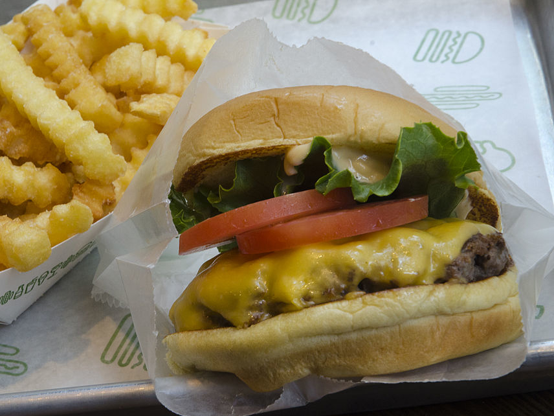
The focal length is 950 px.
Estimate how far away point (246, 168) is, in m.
0.293
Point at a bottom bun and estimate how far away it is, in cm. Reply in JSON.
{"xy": [360, 334], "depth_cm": 25.8}
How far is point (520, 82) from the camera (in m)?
0.411
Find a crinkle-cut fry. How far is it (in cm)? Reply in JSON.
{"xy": [48, 109], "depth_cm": 33.2}
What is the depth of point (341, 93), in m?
0.279
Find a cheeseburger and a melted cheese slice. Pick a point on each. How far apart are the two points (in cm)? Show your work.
Cheeseburger: at (336, 240), depth ≈ 27.1 cm
Melted cheese slice: at (318, 274), depth ≈ 26.1 cm
Gap across the image ≈ 1.1 cm
Depth gap = 27.1 - 26.1 = 1.0 cm
Distance = √(gap across the image² + depth gap²) = √(1.1² + 1.0²) = 1.5 cm
